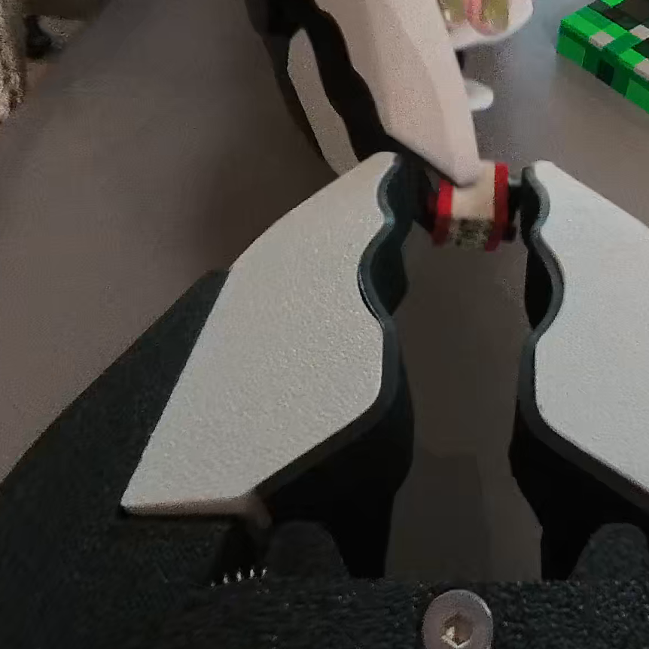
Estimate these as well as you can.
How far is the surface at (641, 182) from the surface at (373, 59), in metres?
0.121
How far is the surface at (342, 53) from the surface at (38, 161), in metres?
0.130
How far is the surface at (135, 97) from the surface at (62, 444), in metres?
0.210
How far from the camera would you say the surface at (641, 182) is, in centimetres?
19.6
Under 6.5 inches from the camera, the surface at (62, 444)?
yep
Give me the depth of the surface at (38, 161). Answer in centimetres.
24.4
